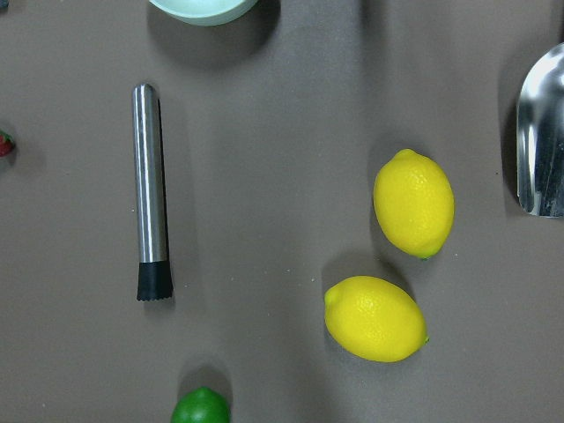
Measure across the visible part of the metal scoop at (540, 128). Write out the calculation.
Real size ≈ 13.4 cm
Endpoints: (540, 59), (540, 215)
Size in pixels = 215 - 59 = 156 px
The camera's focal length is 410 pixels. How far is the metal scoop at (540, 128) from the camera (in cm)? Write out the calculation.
Depth = focal length · real size / size in pixels = 410 · 13.4 / 156 = 35.2 cm
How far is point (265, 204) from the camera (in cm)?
39.3
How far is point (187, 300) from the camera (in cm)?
39.7
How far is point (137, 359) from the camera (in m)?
0.400
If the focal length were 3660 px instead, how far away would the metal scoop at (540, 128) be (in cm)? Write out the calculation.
Depth = focal length · real size / size in pixels = 3660 · 13.4 / 156 = 314.4 cm
